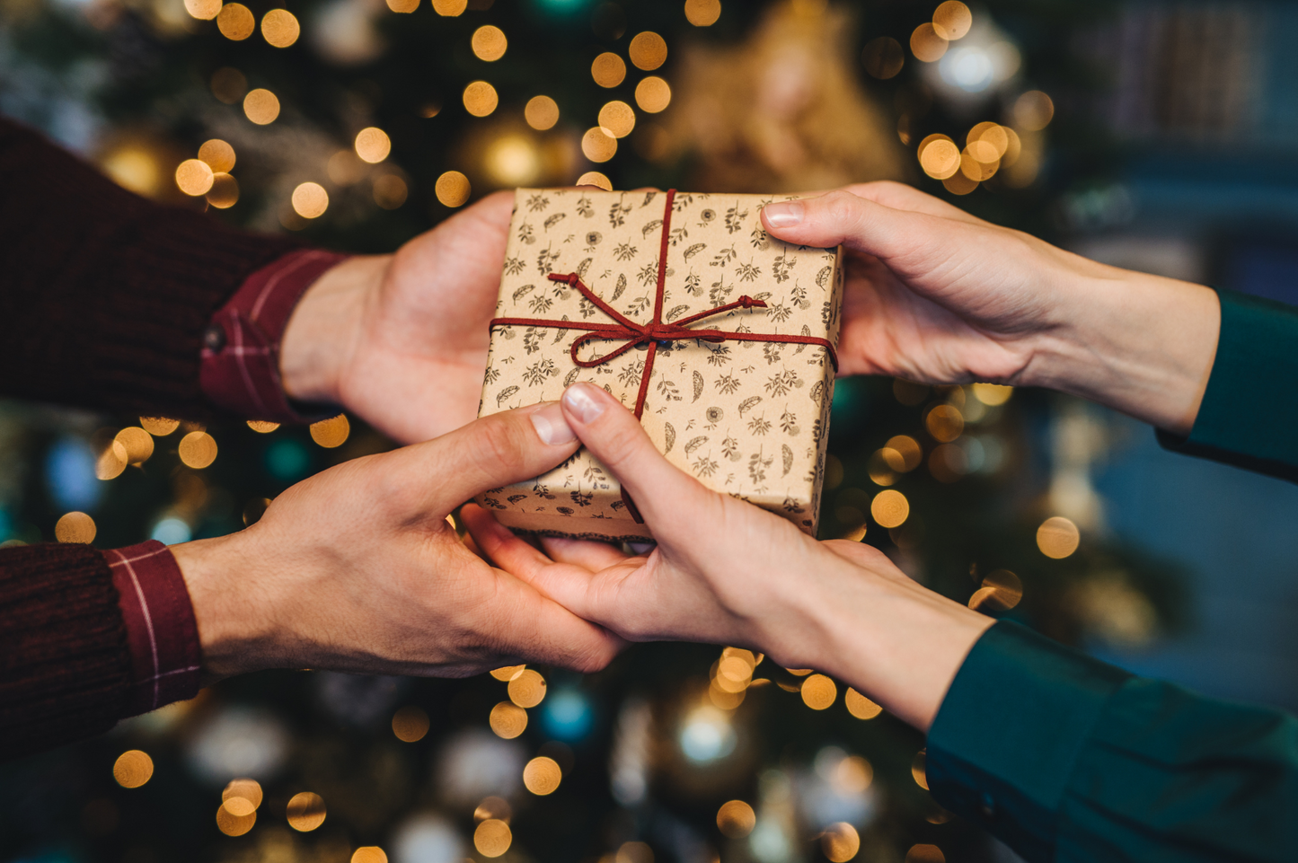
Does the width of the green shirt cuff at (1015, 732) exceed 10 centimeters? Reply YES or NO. NO
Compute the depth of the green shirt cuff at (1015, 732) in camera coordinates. about 32.4 centimeters
